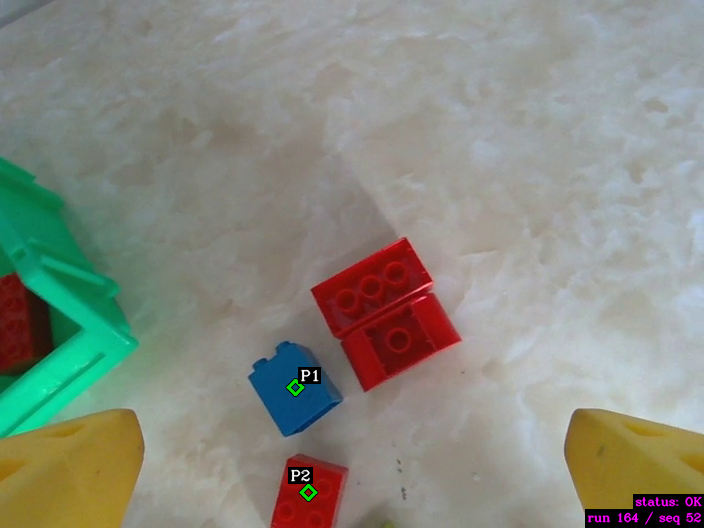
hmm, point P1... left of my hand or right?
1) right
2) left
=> 2
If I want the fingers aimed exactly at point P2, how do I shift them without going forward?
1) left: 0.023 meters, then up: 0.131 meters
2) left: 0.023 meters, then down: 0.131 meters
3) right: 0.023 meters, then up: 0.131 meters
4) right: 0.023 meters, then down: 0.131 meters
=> 2
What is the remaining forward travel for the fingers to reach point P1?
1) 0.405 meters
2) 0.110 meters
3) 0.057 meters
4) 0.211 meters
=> 2
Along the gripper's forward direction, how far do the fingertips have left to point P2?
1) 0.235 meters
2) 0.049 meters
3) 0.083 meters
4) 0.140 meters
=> 3
